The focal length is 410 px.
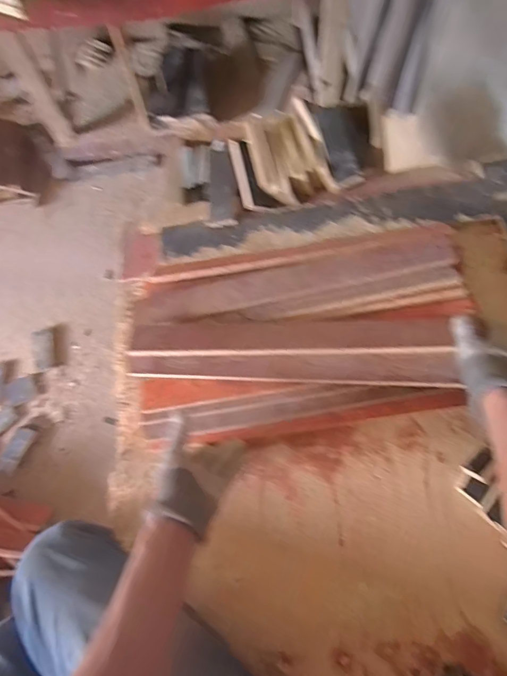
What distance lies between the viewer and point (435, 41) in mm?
1034

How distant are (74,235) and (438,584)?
168.8 cm

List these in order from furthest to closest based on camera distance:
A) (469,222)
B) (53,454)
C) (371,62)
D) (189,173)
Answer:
(53,454) > (371,62) > (189,173) > (469,222)

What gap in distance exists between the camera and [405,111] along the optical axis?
1175mm

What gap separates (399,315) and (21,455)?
4.035 feet

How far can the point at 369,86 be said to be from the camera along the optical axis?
3.766 feet

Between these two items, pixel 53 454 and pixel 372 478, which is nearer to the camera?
pixel 372 478

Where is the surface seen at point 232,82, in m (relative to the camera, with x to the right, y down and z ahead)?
(-0.091, -1.104, 1.764)

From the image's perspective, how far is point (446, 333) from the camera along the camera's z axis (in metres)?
0.574

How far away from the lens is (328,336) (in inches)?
23.62

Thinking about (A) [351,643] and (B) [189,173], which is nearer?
(A) [351,643]

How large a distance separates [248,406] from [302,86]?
59.74 inches

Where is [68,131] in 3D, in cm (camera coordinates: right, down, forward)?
(-73.6, -82.0, 162.5)

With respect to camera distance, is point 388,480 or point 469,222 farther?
point 469,222

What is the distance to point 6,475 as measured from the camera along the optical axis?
1.248 meters

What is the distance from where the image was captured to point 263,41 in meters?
1.766

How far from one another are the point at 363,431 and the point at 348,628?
248 millimetres

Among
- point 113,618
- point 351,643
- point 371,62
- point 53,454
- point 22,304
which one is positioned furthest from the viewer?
point 22,304

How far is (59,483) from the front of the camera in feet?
4.176

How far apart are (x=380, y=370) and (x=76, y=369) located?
113.3cm

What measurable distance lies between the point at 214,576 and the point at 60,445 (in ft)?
3.077

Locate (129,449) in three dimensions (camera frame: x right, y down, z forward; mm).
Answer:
(-190, 171, 628)

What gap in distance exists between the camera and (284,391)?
593 mm
